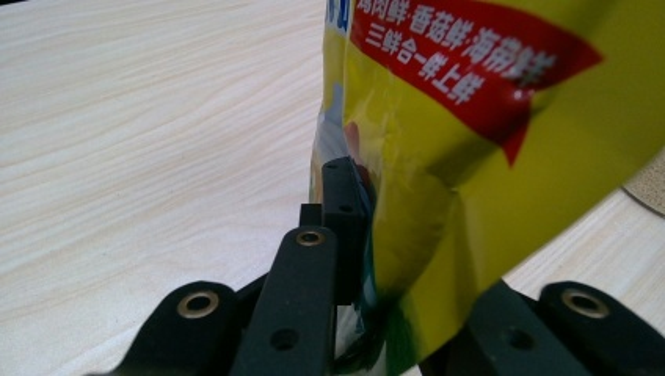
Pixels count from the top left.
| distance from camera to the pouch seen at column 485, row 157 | 4.7 cm |
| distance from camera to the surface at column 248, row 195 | 20.1 cm |
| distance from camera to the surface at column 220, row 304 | 6.0 cm |
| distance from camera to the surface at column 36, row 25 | 30.4 cm |
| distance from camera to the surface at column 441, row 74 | 5.0 cm |
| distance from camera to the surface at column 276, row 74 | 27.5 cm |
